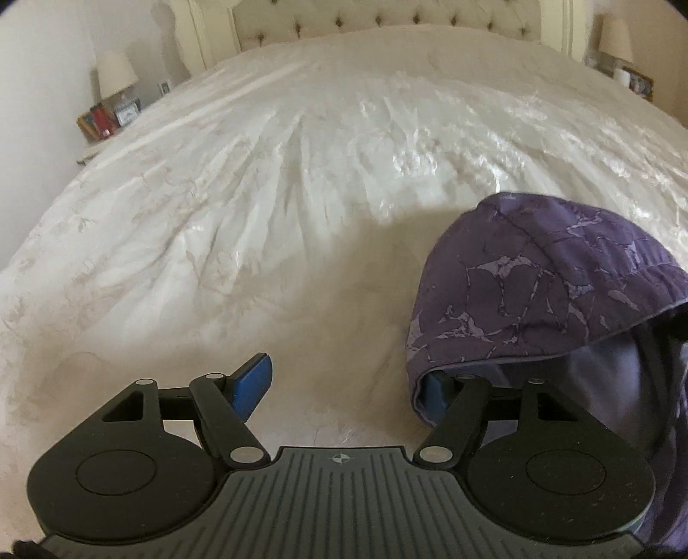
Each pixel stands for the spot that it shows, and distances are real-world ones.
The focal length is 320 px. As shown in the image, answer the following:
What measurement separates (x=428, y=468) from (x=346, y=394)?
12.0cm

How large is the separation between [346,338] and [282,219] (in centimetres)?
13.7

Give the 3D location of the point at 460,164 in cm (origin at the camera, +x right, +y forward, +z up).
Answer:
(12.6, 31.4, 13.8)

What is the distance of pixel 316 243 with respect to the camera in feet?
0.851

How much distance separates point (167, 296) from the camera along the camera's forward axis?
0.234m

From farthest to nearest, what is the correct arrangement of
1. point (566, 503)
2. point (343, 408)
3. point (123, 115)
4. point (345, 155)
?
point (123, 115) → point (345, 155) → point (343, 408) → point (566, 503)

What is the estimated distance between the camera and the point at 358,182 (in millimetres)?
306

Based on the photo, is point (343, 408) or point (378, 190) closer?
point (343, 408)

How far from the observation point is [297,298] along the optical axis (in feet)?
0.743

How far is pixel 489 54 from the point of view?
626 mm

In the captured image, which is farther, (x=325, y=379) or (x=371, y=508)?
(x=325, y=379)

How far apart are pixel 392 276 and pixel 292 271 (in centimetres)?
7.6

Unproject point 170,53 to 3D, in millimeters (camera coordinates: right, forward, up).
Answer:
(-735, 916, 1002)

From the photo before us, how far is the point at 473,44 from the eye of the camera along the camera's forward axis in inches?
26.45

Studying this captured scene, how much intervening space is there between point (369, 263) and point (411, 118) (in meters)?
0.280

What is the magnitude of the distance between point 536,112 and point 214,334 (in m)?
0.560

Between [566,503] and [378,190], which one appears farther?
[378,190]

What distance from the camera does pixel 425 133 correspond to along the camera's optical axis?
363 mm

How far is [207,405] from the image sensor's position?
0.079 metres

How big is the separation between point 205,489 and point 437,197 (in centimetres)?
29.0

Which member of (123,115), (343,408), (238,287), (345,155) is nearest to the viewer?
(343,408)

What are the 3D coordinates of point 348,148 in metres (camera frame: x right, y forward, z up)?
(0.004, 0.353, 0.169)

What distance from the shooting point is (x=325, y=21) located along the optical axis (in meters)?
0.849
